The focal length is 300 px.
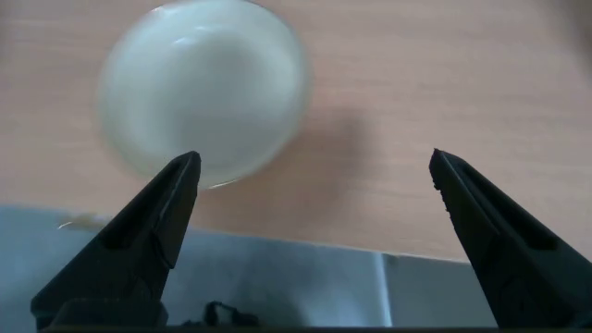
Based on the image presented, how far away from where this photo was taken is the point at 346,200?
0.174 metres

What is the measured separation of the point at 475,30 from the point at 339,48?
0.096m

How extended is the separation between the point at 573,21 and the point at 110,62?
12.82 inches

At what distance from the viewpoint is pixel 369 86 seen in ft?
0.655

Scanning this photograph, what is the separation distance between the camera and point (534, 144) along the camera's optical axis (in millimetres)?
179

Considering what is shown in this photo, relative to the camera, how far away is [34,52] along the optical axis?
8.87 inches

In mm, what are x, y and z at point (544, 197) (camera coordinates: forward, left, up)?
(169, -140, -18)

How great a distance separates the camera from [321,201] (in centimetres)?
17.5

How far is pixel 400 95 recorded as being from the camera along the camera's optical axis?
0.196 meters

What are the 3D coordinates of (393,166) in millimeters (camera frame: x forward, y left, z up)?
(180, -59, -1)

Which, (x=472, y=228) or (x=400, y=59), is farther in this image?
(x=400, y=59)

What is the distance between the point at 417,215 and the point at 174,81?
17.9 cm

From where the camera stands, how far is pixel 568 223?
6.46 inches

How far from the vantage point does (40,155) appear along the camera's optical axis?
7.66 inches

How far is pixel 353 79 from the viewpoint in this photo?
20.2cm

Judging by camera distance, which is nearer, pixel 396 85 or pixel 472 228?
pixel 472 228

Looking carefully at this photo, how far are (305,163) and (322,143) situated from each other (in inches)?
0.64

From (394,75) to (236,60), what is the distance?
0.356 feet

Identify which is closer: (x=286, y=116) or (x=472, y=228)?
(x=472, y=228)

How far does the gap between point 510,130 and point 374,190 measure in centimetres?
9.3

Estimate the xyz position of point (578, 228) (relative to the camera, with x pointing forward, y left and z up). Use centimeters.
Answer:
(16.3, -15.4, -3.4)
